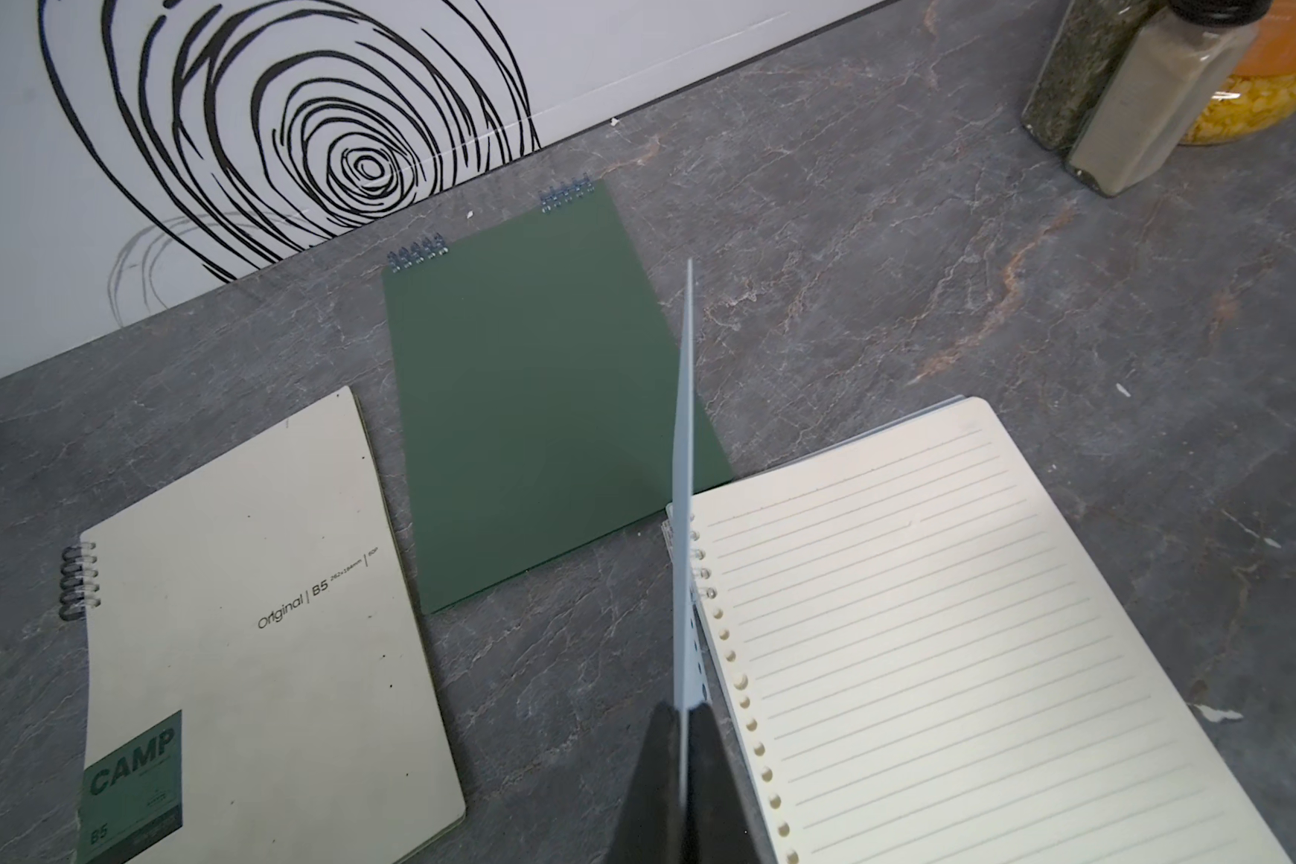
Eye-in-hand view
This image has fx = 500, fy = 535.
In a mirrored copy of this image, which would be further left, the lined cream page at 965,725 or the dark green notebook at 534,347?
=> The lined cream page
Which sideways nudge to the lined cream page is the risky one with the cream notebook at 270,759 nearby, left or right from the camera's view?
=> Left
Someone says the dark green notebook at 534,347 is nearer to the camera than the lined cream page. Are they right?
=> No
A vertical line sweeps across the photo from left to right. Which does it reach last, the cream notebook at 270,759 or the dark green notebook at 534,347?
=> The dark green notebook
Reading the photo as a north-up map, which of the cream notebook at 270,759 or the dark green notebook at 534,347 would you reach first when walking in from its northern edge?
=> The dark green notebook
